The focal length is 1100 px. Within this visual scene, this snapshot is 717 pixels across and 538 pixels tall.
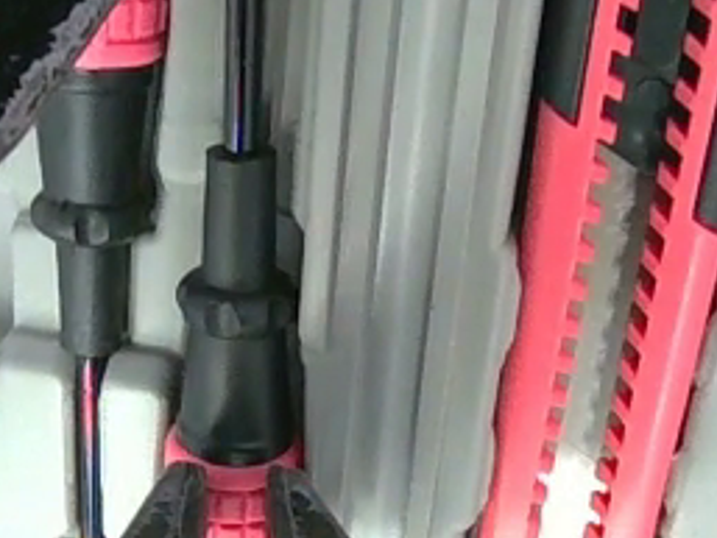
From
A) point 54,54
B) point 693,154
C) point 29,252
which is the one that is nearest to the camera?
point 54,54

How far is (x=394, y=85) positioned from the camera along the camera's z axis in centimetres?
13.4

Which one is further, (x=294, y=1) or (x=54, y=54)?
(x=294, y=1)

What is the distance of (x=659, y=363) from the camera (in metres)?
0.140

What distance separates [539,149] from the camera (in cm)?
13.6

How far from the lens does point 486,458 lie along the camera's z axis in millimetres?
150

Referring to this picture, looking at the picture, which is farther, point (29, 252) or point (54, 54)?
point (29, 252)

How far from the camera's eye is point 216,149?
14.5 cm

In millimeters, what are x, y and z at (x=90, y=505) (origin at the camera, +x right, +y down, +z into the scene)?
(-42, 37, 167)

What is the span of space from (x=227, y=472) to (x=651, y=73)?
2.97 inches

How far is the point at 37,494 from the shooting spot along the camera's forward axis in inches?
6.68

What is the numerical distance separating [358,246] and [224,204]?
18 millimetres

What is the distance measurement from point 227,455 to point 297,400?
0.013 m

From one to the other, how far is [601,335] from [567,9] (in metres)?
0.041

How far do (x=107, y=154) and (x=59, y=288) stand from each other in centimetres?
2.3

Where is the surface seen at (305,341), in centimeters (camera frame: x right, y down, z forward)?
(-0.7, 1.0, 14.8)

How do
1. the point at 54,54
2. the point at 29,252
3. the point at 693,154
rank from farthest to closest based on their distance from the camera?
the point at 29,252
the point at 693,154
the point at 54,54

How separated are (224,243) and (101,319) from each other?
24 millimetres

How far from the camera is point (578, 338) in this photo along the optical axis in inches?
5.66

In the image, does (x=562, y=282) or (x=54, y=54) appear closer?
(x=54, y=54)

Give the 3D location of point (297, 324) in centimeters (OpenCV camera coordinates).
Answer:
(-0.9, 0.8, 14.9)

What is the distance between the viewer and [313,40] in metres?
0.135

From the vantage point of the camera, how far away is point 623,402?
0.145 metres
